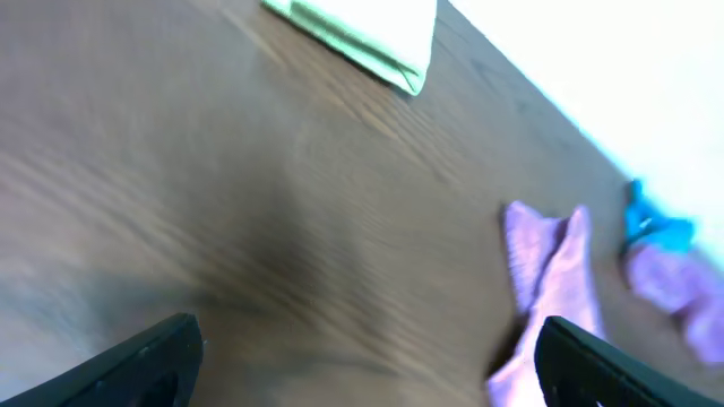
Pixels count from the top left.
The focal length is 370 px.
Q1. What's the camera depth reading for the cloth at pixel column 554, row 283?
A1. 14.7 in

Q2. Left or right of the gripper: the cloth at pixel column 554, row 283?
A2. Right

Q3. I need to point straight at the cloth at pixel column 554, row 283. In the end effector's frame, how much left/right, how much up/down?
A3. 7.6 in to the right; 6.5 in down

